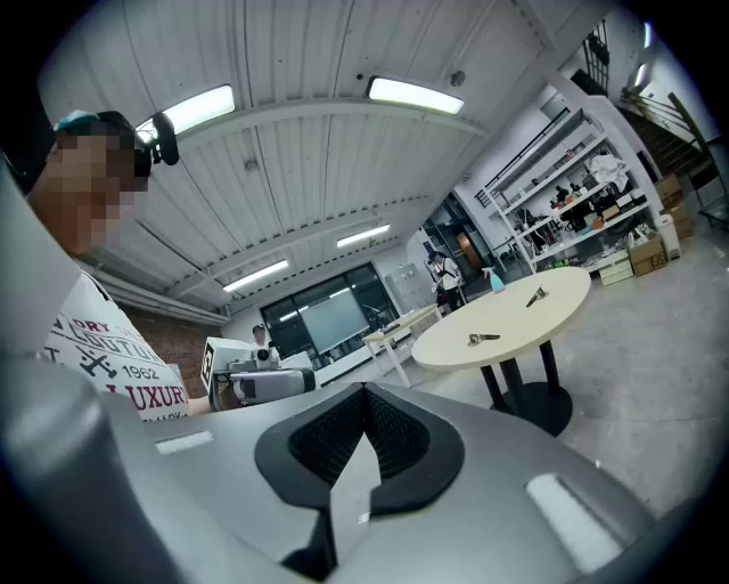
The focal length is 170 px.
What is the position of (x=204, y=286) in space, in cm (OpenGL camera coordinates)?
(-303.8, 10.5, -256.4)

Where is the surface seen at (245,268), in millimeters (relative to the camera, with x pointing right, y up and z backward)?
(-2293, 457, -2908)

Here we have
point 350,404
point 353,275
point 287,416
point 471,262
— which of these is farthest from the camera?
point 471,262

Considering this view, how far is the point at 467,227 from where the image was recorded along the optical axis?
576.0 cm

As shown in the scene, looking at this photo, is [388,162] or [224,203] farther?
[388,162]

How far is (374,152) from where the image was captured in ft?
6.358

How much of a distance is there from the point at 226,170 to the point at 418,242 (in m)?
5.033

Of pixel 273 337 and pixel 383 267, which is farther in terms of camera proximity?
pixel 383 267

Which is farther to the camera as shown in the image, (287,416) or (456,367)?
(456,367)

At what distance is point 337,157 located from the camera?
5.929 feet

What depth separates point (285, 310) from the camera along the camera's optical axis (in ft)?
13.892

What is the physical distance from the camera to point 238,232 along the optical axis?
206.4cm

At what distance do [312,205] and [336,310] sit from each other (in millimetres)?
2763

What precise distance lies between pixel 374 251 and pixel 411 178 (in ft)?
7.726

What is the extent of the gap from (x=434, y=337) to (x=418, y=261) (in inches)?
173.82

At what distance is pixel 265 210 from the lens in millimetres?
2015

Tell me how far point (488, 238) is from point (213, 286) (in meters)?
8.438

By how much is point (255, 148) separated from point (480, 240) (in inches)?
282.52

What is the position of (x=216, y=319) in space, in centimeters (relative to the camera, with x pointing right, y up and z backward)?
(-334.3, -62.3, -316.7)

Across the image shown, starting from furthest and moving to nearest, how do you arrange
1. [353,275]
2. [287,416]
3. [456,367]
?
[353,275] > [456,367] > [287,416]

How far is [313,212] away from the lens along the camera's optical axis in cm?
256.6

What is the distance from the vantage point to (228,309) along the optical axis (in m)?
3.666

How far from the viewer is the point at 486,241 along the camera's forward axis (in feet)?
18.684
